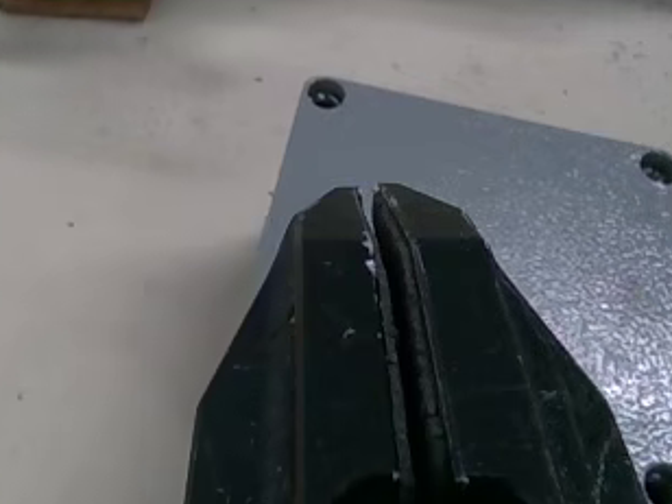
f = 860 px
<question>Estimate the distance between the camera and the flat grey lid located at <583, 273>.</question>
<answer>14.5 cm</answer>
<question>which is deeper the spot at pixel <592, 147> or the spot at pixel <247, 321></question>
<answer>the spot at pixel <592, 147></answer>
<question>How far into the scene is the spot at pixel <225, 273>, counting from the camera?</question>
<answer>21.1 cm</answer>
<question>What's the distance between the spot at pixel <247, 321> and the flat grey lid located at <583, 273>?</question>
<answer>8.6 cm</answer>
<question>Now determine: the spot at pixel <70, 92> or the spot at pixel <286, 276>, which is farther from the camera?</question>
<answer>the spot at pixel <70, 92></answer>
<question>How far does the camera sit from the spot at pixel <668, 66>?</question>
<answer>26.2 cm</answer>
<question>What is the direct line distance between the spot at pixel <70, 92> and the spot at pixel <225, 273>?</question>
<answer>6.9 cm</answer>
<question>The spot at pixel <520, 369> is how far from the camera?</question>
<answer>6.8 cm</answer>
